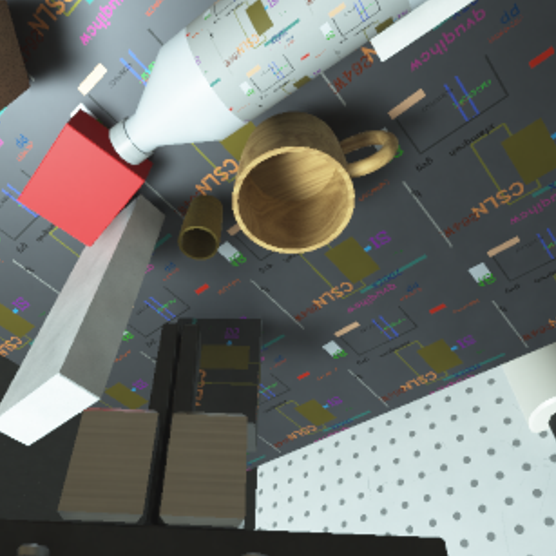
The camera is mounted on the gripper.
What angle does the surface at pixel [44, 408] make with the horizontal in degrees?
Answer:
0
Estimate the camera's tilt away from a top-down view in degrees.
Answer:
39
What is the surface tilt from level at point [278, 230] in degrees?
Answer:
89
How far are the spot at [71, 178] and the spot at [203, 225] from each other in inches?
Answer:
4.2
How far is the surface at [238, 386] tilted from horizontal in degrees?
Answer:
90
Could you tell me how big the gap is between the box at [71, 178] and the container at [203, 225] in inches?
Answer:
1.7
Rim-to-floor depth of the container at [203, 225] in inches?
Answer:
1.8
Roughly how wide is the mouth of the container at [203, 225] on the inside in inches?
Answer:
1.1
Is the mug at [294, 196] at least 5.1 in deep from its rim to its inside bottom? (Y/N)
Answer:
N
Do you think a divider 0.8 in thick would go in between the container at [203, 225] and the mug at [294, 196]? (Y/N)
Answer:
Y
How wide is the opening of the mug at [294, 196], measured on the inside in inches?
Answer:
2.9
